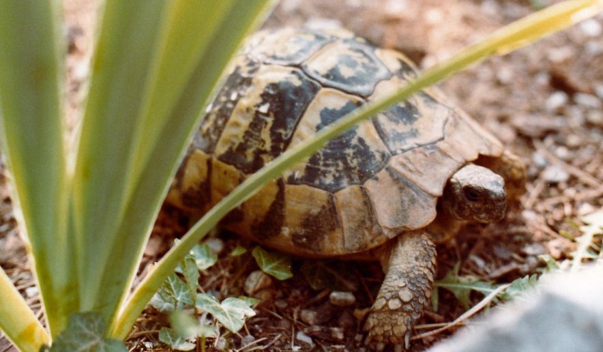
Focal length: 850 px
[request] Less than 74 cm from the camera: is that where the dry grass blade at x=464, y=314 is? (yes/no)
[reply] Yes
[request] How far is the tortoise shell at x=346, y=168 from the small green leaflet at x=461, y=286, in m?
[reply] About 0.073 m
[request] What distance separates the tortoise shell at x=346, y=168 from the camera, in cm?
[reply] About 37.5 cm
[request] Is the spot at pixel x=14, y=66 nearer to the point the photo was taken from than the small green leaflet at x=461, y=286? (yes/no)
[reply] Yes
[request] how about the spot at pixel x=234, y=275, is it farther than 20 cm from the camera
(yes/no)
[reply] Yes
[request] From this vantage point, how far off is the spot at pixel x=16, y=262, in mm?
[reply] About 383 mm
